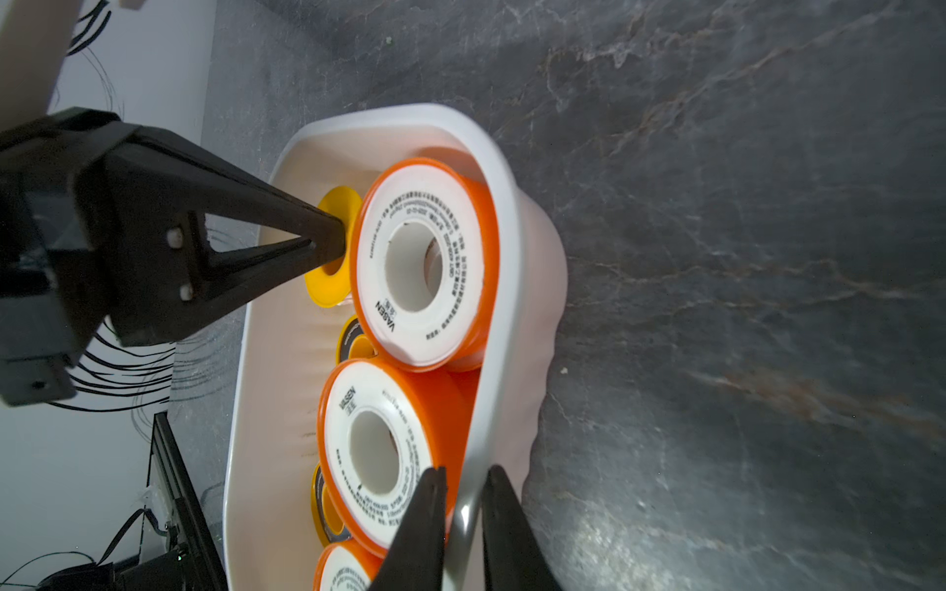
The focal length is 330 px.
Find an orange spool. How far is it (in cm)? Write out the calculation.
Pixel: (392, 415)
Endpoints: (370, 551), (402, 370)
Apparent size = sqrt((402 - 370)^2 + (551 - 370)^2) = 184 px
Real size ≈ 7.3 cm
Depth = focal length * real size / apparent size = 330 * 7.3 / 184 = 13.1 cm
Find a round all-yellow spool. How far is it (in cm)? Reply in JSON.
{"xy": [326, 279], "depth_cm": 16.8}
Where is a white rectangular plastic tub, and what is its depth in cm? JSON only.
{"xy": [340, 150], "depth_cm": 15.0}
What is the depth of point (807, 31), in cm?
9.7
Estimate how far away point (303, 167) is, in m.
0.165
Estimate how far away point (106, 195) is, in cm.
10.0
